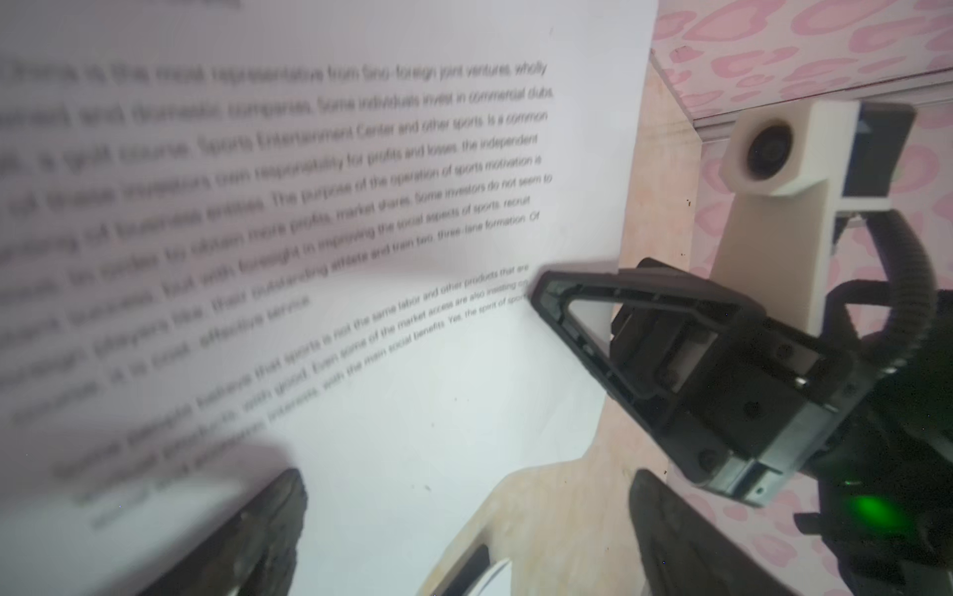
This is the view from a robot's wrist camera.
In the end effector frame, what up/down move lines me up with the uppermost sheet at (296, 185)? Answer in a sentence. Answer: The end-effector-frame vertical offset from the gripper line to the uppermost sheet at (296, 185) comes out to 73 mm up.
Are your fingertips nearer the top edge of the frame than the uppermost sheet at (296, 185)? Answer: No.
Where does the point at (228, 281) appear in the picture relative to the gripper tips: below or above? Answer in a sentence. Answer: The point at (228, 281) appears above the gripper tips in the picture.
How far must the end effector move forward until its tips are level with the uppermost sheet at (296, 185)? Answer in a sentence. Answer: The forward distance from the fingertips along the gripper's pointing direction to the uppermost sheet at (296, 185) is 30 mm.
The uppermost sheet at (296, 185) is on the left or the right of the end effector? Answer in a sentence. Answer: To bring the tool in line with the uppermost sheet at (296, 185), nudge it left.
